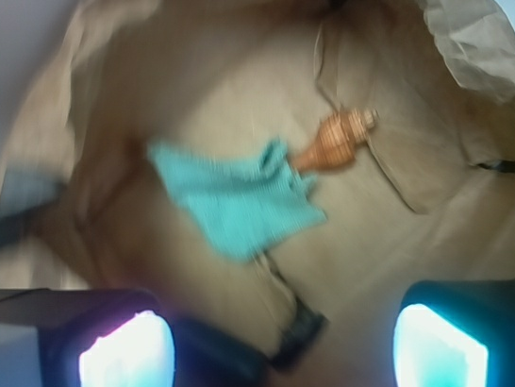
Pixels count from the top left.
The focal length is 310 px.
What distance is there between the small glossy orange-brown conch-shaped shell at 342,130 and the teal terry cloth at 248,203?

Straight line: 7.6 cm.

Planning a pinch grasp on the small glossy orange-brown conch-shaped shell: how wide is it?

Best guess: 2.8 cm.

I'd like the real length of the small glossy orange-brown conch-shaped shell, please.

It's about 4.9 cm long.

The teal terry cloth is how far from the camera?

Roughly 20.6 cm from the viewpoint.

